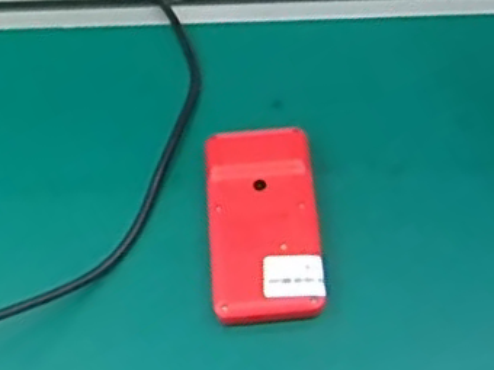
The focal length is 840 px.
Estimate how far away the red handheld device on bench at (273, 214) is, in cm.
49.5
